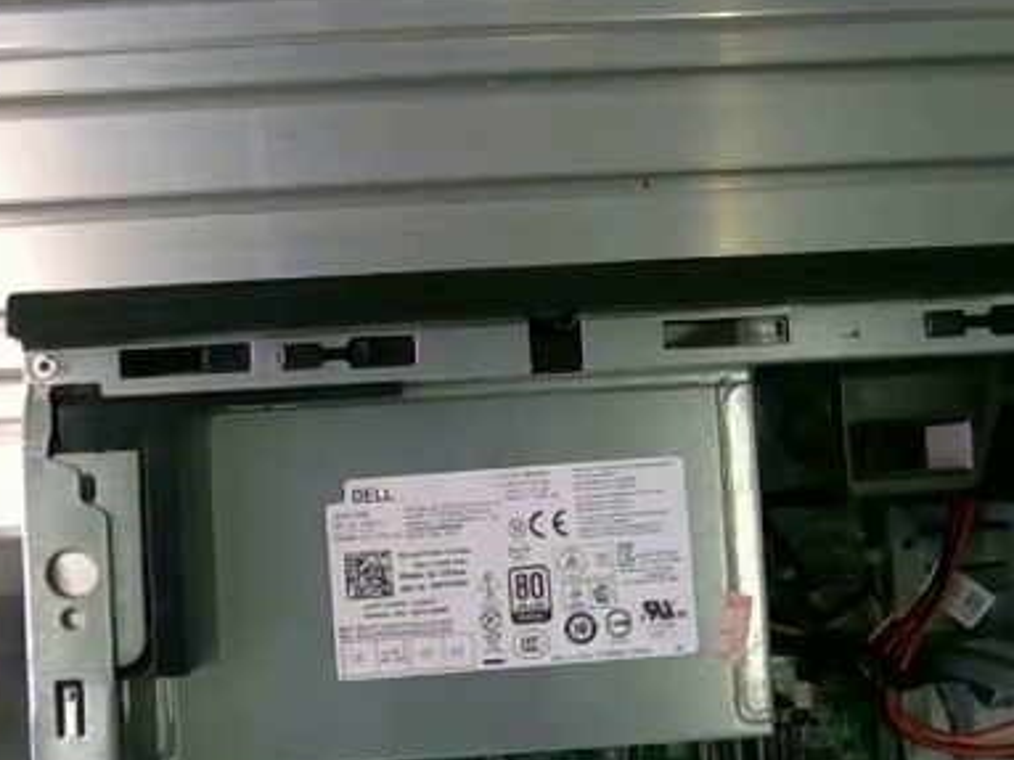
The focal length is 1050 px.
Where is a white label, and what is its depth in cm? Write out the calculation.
Pixel: (544, 565)
Edges: (330, 583), (689, 555)
Size in pixels = √((689 - 330)² + (583 - 555)²) = 360 px
True size ≈ 7.7 cm
Distance = focal length × true size / size in pixels = 1050 × 7.7 / 360 = 22.5 cm
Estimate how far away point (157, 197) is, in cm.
38.2
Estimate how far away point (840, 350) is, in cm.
21.8
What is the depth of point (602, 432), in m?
0.224
